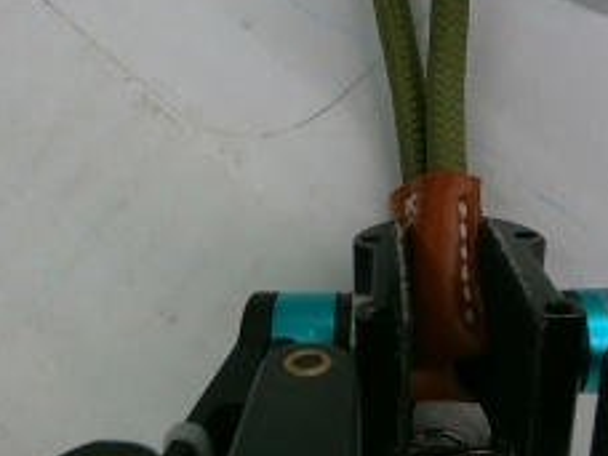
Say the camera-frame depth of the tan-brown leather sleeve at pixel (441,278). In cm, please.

8.6

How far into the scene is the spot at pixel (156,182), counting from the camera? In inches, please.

5.1

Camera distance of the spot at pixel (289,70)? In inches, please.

5.1

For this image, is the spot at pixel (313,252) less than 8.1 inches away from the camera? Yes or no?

yes

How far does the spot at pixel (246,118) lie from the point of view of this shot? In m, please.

0.129

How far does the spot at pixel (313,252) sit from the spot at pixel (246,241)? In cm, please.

1.4

